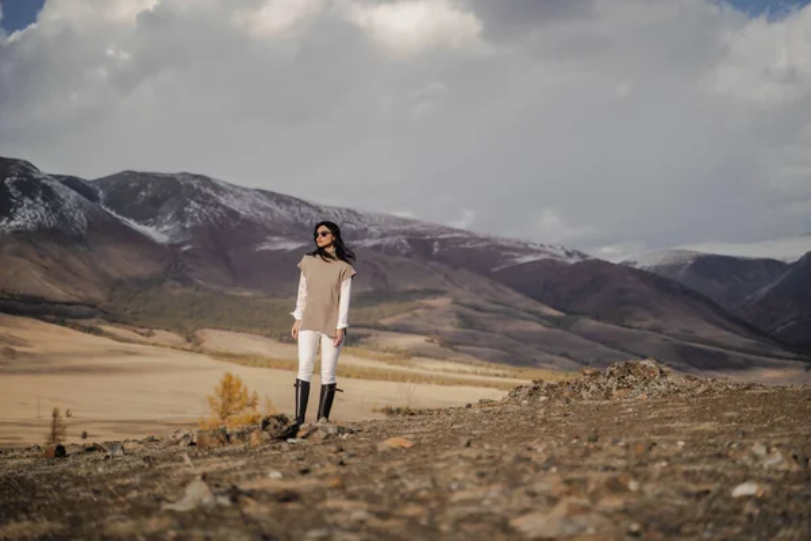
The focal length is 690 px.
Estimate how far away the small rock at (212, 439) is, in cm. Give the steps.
Endpoints: (194, 440), (229, 437)
Physical span ~ 35.5 cm
Span in the image = sqrt((229 - 194)**2 + (440 - 437)**2) = 35 px
Distance from the camera = focal length * physical span / span in the image = 690 * 35.5 / 35 = 699.9 cm
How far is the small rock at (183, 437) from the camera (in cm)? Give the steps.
Endpoints: (168, 436), (194, 438)
Physical span ~ 32.6 cm
Span in the image = sqrt((194 - 168)**2 + (438 - 436)**2) = 26 px
Distance from the camera = focal length * physical span / span in the image = 690 * 32.6 / 26 = 865.2 cm
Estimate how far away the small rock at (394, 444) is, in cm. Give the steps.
Endpoints: (379, 444), (414, 444)
Physical span ~ 29.2 cm
Span in the image = 414 - 379 = 35 px
Distance from the camera = focal length * physical span / span in the image = 690 * 29.2 / 35 = 575.7 cm
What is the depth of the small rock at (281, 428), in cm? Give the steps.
Endpoints: (260, 426), (298, 426)
Physical span ~ 40.2 cm
Span in the image = 298 - 260 = 38 px
Distance from the camera = focal length * physical span / span in the image = 690 * 40.2 / 38 = 729.9 cm
